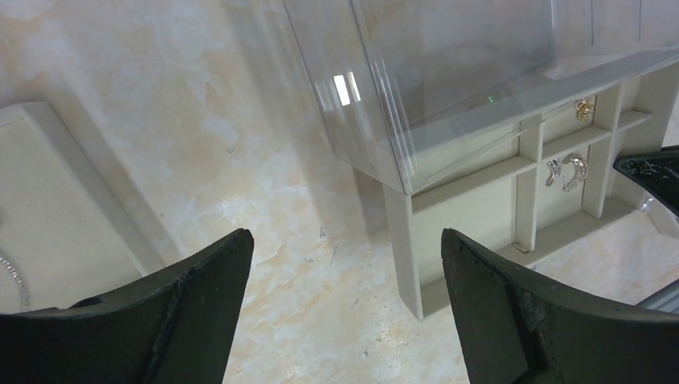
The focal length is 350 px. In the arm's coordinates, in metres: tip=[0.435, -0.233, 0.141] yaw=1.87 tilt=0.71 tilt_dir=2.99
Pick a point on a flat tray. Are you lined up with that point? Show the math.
Flat tray: pixel (55, 200)
Going straight down, the gripper lands at: (288, 180)
Error right in the picture ≈ -0.145 m
Error up in the picture ≈ 0.000 m
Picture right, in the arm's axes = (cos(yaw), sin(yaw)) = (cos(1.87), sin(1.87)) = (-0.295, 0.956)
Picture up, in the arm's axes = (-sin(yaw), cos(yaw)) = (-0.956, -0.295)
Move = error right * picture right + error up * picture up = -0.145 * (-0.295, 0.956) + 0.000 * (-0.956, -0.295) = (0.043, -0.139) m
Goal = tip + move = (0.435, -0.233) + (0.043, -0.139) = (0.478, -0.372) m
Distance to move = sqrt(0.043^2 + (-0.139)^2) = 0.145 m
Lined up (within 0.02 m)? 0.145 >= 0.02, so no
